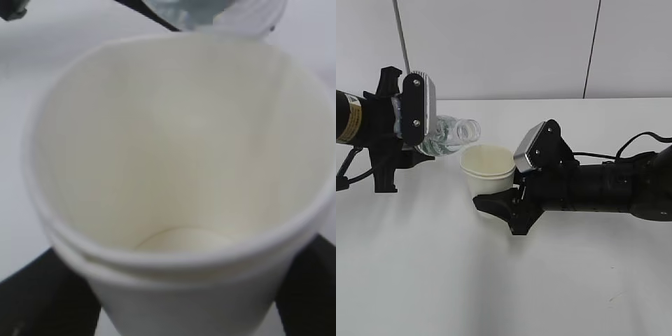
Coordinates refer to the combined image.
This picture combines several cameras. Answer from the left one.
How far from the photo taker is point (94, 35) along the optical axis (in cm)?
40.3

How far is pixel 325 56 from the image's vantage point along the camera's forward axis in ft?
1.150

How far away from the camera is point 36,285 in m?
0.076

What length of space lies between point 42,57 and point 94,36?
2.56 inches

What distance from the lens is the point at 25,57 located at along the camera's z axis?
0.373 metres

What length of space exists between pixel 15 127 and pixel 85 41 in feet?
0.499

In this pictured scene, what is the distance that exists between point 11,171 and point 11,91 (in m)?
0.108

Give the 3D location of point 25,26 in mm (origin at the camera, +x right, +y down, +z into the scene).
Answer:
(-171, -171, 424)

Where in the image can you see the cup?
(183, 161)

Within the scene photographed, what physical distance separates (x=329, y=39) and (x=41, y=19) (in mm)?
348

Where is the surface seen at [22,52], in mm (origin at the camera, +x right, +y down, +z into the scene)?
(-157, -124, 381)

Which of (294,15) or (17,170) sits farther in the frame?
(294,15)

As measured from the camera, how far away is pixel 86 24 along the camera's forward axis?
423mm

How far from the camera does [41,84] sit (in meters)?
0.338

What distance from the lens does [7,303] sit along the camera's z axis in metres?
0.070

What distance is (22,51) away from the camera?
1.257ft
